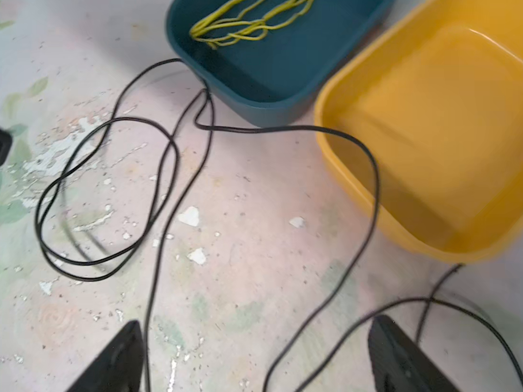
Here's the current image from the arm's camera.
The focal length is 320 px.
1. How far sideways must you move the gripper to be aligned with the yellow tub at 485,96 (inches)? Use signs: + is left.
-9
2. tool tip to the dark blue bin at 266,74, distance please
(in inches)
11
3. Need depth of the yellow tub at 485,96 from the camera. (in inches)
13
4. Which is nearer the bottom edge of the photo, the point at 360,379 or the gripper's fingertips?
the point at 360,379
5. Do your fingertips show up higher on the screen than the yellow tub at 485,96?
no
